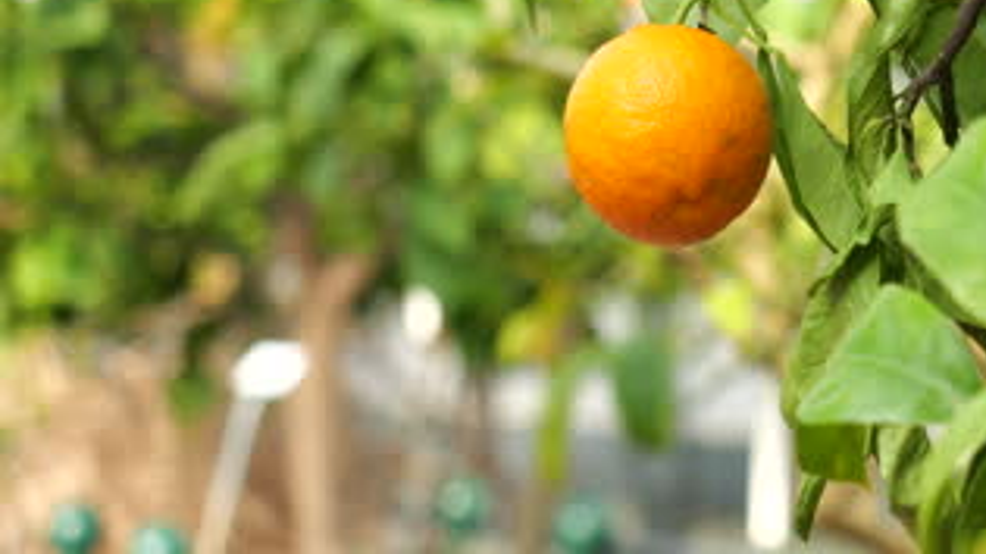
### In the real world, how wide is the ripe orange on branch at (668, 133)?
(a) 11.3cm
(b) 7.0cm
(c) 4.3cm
b

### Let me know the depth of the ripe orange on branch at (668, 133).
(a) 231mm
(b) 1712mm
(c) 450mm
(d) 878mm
d

